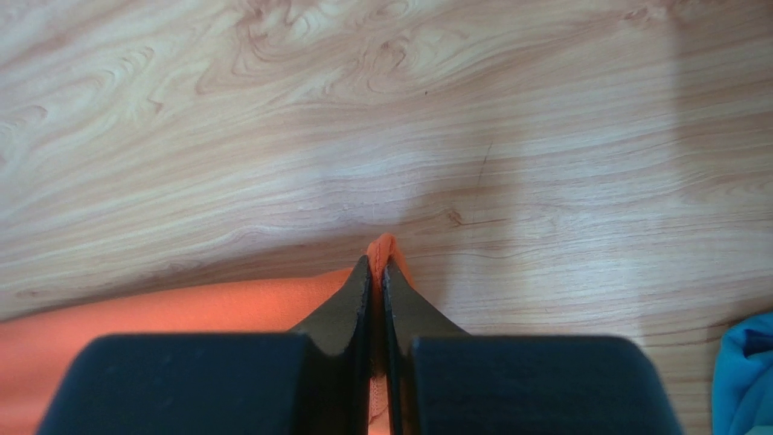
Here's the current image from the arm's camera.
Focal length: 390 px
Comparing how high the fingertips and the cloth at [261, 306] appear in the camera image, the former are higher.
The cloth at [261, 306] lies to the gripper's left.
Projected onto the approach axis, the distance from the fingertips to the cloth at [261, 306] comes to 14 mm.
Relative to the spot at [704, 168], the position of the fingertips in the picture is lower.
